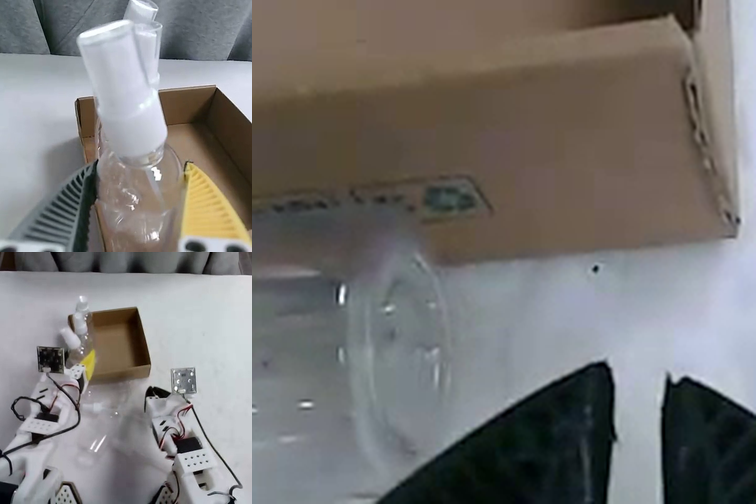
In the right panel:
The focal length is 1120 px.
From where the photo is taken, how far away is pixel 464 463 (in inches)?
4.70

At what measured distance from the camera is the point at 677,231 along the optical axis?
6.95 inches

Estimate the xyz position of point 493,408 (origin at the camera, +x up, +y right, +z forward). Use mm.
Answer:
(-25, -2, 183)

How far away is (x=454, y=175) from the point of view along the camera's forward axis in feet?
0.53

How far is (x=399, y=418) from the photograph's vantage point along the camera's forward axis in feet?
0.57

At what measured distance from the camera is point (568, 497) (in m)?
0.12

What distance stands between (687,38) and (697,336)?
0.06 meters

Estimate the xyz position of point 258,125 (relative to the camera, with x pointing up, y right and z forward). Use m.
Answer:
(0.016, -0.031, 0.155)

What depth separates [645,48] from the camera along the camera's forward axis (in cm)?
13.2

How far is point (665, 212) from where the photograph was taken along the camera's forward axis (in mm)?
170

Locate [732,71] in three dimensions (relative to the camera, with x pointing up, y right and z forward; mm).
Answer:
(31, 39, 191)

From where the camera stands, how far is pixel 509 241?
0.601 ft

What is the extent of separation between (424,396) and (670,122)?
0.06m

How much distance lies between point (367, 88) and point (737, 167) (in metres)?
0.07

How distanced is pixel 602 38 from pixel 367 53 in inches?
3.96

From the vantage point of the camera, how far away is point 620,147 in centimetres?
15.2
